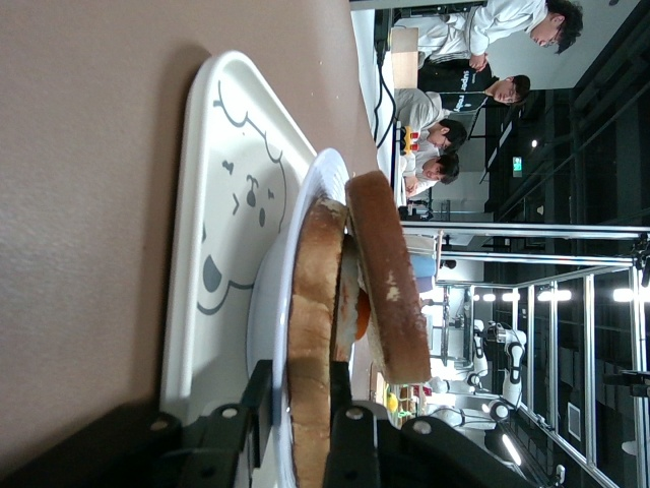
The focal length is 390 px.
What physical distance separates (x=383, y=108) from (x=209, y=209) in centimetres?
92.6

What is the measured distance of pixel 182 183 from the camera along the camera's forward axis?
0.481 ft

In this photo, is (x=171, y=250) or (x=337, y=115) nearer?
(x=171, y=250)

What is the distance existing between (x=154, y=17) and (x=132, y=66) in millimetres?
24

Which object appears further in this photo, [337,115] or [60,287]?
[337,115]

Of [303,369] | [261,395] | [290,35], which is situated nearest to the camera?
[261,395]

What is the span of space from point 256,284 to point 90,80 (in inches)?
5.10

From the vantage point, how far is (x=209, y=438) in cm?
10.4

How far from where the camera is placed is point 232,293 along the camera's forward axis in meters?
0.193

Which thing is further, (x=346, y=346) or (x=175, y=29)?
(x=346, y=346)

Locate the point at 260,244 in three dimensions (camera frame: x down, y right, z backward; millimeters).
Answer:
(-2, -39, -226)

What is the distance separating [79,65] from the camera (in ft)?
0.344

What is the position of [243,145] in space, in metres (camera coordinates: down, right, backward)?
(-0.052, -0.043, -0.199)

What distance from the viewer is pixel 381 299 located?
17.7cm

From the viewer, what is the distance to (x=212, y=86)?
157 mm

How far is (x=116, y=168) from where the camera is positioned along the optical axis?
119 mm

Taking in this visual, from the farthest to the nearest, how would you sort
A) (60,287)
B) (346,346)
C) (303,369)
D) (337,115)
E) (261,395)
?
(337,115)
(346,346)
(303,369)
(261,395)
(60,287)

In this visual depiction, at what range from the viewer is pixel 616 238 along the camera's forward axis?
1.351 metres

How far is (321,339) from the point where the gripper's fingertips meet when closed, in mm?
25

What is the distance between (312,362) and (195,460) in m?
0.077

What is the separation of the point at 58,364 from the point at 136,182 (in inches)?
2.30

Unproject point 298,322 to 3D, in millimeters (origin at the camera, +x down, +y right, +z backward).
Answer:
(31, -13, -167)

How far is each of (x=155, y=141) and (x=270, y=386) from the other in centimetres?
9.8

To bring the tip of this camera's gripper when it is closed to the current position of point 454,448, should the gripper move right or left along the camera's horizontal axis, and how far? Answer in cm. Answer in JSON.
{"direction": "right", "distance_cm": 4.3}

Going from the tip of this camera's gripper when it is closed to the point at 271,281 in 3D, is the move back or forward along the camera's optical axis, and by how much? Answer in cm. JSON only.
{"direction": "forward", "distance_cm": 4.4}

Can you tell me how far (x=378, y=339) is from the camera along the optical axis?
0.181 metres

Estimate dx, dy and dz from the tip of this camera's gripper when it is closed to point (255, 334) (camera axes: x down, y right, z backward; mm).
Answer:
(-16, -29, -47)
